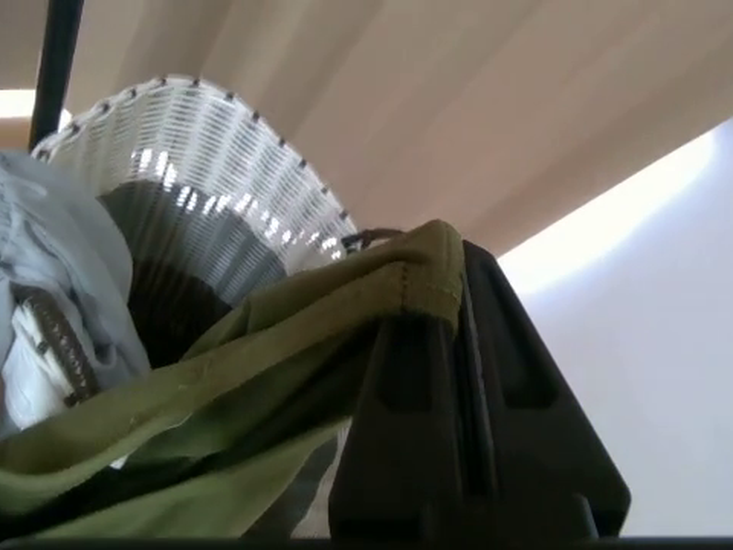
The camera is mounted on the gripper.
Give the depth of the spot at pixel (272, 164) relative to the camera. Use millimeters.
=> 543
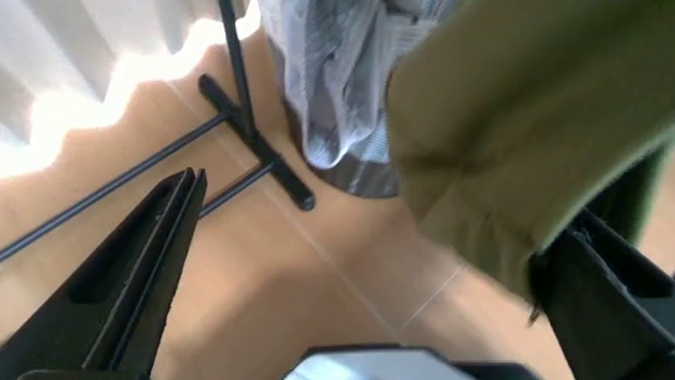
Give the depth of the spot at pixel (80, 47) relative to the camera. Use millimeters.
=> 716
